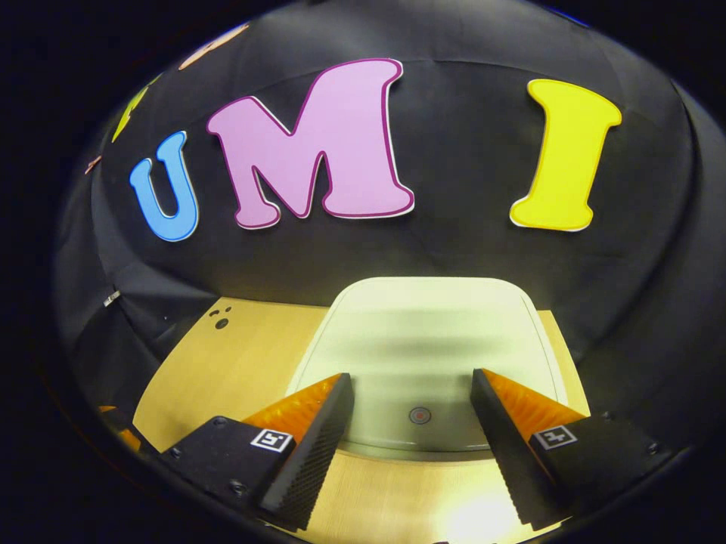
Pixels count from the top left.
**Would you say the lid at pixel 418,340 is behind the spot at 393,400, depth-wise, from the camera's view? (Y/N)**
Y.

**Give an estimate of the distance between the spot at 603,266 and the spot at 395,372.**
~0.505 m.

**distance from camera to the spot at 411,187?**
~0.329 m.

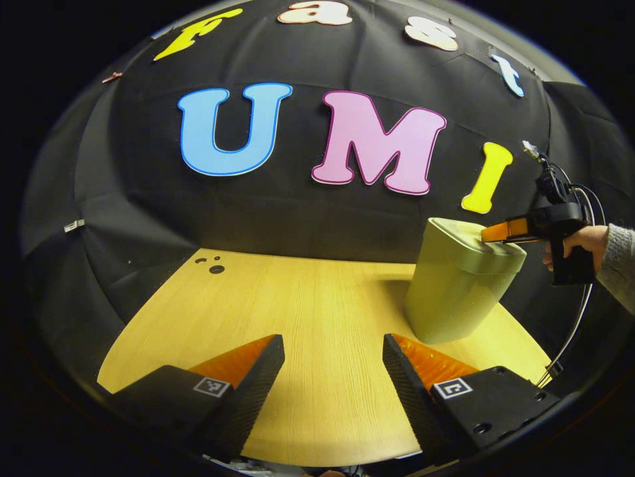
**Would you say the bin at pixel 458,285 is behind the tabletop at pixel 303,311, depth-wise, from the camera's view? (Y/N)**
N.

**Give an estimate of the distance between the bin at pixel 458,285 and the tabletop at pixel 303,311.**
~0.368 m.

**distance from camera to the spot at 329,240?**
~0.676 m.

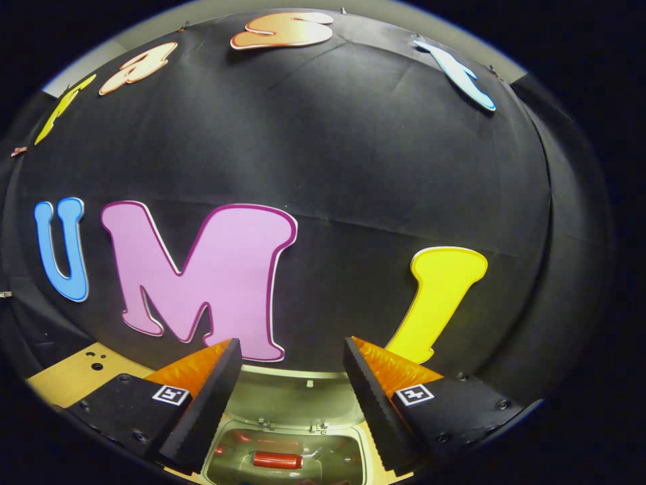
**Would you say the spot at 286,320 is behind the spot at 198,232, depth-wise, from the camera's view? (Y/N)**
Y.

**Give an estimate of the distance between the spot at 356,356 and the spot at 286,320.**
~0.199 m.

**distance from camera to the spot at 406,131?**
~0.259 m.

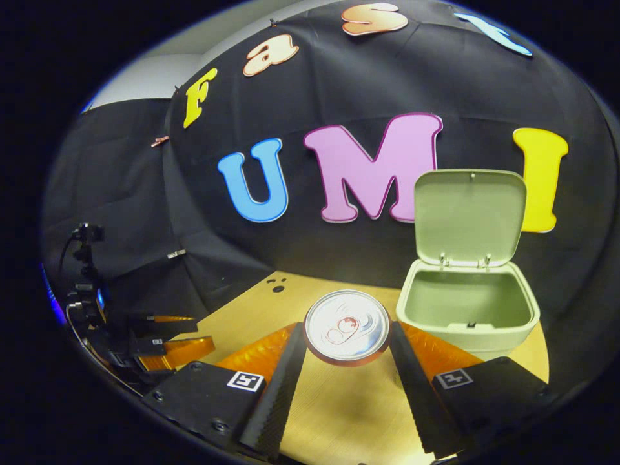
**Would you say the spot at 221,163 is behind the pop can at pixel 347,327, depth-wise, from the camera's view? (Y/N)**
Y.

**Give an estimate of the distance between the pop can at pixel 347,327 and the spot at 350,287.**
~0.655 m.

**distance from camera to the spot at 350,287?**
~0.741 m.

